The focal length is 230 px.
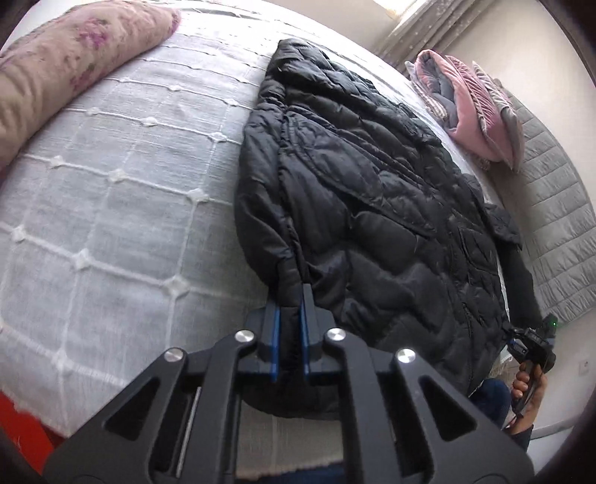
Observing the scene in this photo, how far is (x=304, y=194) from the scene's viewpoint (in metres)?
0.18

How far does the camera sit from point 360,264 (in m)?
0.19

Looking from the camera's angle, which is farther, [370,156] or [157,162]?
[370,156]

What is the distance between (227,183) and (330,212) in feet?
0.31

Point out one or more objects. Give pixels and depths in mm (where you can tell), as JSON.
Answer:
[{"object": "black quilted puffer jacket", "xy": [373, 201]}, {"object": "floral bolster", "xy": [63, 63]}, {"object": "grey-white checked bedspread", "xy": [112, 194], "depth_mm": 142}]

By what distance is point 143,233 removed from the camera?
0.471 feet

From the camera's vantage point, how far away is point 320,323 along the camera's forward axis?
89 millimetres

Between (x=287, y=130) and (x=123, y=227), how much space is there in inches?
7.02

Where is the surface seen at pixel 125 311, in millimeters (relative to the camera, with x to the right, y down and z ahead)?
(-106, 49, 116)

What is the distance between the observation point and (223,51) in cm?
32.0

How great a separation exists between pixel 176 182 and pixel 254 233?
92 mm

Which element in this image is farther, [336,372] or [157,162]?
[157,162]

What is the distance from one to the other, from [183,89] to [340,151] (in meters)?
0.21

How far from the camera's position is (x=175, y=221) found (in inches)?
6.30

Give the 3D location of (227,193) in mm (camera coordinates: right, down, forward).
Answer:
(-54, -37, 194)

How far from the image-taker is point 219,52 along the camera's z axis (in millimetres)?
312

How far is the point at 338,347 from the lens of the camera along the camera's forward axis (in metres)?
0.07

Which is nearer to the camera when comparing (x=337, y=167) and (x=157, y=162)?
(x=157, y=162)
